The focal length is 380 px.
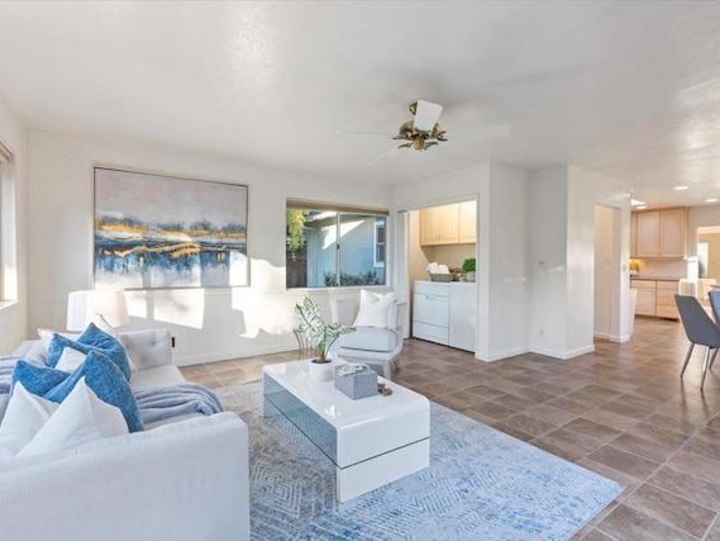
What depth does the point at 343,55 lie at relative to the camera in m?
2.26

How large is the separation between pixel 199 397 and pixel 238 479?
996 mm

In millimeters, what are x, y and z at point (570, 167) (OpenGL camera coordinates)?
(2643, 1288, -4728)

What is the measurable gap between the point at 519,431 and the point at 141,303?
3.88 m

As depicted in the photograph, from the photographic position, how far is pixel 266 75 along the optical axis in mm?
2536

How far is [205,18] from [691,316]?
478 cm

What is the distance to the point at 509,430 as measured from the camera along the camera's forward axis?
276cm

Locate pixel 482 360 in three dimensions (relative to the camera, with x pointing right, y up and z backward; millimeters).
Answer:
(1524, -1114, -4683)

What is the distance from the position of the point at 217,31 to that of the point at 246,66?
35 cm

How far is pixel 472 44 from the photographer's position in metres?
2.13

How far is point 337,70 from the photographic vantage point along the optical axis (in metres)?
2.44

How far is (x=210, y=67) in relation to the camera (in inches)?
96.6

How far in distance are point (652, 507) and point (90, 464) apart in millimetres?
2464

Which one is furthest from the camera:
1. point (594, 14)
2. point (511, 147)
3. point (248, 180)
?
point (248, 180)

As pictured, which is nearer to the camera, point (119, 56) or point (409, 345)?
point (119, 56)

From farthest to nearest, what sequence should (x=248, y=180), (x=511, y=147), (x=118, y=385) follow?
1. (x=248, y=180)
2. (x=511, y=147)
3. (x=118, y=385)

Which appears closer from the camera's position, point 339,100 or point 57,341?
point 57,341

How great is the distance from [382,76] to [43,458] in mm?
2523

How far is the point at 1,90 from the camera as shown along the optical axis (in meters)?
2.82

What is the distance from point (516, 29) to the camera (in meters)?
1.99

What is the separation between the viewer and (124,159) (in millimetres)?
4079

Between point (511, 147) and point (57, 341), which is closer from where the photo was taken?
point (57, 341)

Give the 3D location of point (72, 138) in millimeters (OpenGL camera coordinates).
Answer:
(-2858, 1310, -3840)
